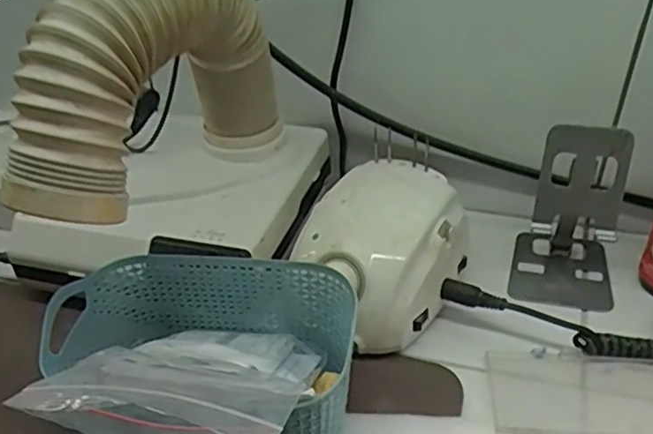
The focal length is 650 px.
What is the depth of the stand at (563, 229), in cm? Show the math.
Opposite edges: (582, 125), (559, 306)
Physical span ≈ 13.8 cm
Apparent span = √((582 - 559)² + (306 - 125)²) = 182 px
Depth = focal length × physical span / apparent span = 650 × 13.8 / 182 = 49.3 cm
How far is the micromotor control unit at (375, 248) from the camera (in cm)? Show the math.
Opposite edges: (334, 184), (435, 318)
Physical span ≈ 12.3 cm
Apparent span = √((435 - 334)² + (318 - 184)²) = 168 px
Depth = focal length × physical span / apparent span = 650 × 12.3 / 168 = 47.6 cm
